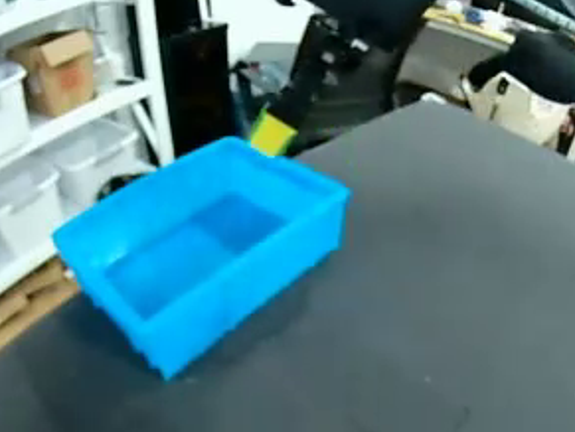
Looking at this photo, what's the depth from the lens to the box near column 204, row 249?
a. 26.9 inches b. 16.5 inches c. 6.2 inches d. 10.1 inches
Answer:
b.
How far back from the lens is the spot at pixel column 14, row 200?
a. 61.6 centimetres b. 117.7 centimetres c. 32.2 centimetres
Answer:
b.
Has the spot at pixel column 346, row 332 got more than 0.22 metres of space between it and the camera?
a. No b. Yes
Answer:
b.
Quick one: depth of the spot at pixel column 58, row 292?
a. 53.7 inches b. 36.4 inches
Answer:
a.
